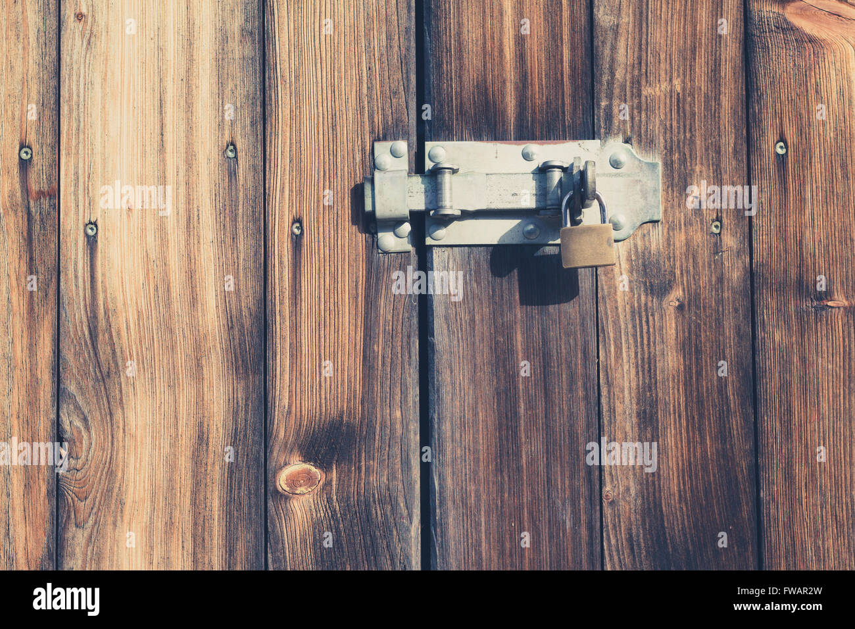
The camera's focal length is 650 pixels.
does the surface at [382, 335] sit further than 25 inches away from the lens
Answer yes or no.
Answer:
No.
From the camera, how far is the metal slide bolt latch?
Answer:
Depth: 18.5 inches.
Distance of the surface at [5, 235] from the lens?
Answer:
19.1 inches, roughly.
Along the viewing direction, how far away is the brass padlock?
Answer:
17.3 inches or so.
